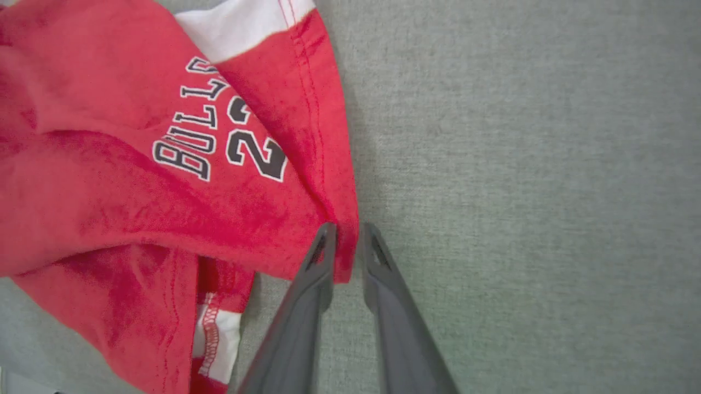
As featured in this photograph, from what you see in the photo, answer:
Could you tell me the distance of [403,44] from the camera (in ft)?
0.427

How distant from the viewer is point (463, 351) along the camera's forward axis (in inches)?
4.14

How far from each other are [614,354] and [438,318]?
6.7 cm

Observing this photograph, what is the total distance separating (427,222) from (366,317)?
0.154 ft

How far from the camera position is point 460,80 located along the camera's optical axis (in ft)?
0.400

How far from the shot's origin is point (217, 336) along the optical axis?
118 millimetres

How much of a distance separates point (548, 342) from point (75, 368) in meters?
0.236

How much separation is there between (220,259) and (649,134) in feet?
0.613

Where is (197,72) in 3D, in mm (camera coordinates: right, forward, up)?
(-71, 124, 58)

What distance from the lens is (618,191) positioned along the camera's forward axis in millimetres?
104

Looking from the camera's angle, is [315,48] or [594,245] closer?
[594,245]

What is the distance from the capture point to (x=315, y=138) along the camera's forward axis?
12.0cm

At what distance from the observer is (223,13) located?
13.4 centimetres

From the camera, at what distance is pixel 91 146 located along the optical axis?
13.2 cm

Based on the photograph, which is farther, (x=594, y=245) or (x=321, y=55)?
(x=321, y=55)

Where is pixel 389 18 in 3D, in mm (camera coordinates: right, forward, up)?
(20, 135, 90)

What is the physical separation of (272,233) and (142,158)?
7.5cm

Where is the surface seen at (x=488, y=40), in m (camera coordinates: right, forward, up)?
(0.065, 0.124, 0.073)

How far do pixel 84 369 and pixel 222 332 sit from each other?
0.323 feet

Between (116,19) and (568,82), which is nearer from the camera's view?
(568,82)

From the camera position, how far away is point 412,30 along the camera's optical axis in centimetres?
13.1
